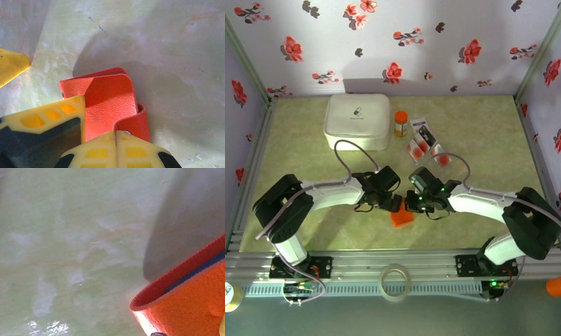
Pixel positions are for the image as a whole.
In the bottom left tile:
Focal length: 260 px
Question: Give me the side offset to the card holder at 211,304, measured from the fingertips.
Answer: Right: 1.6 inches

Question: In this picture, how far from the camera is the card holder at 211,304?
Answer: Roughly 3.4 inches

